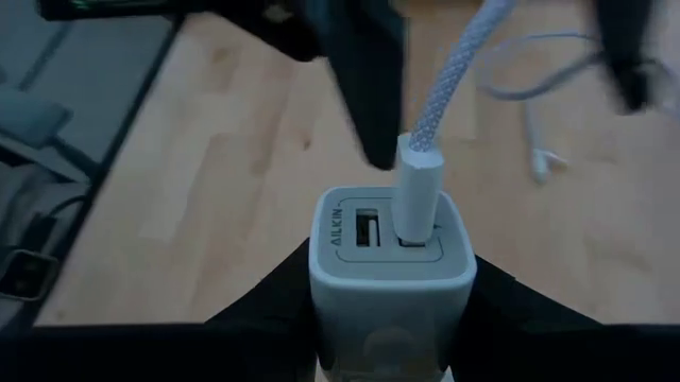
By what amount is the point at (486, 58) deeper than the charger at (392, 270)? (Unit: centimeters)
32.6 centimetres

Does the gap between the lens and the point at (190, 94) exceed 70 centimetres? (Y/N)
N

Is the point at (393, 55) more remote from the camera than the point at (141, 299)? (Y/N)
N

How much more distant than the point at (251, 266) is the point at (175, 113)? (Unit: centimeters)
11.1 centimetres

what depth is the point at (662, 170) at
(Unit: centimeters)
30.2 centimetres

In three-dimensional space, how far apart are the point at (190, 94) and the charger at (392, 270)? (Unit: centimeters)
45.9 centimetres

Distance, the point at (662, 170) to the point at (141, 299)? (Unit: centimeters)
49.8 centimetres

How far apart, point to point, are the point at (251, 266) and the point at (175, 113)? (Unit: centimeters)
24.2 centimetres

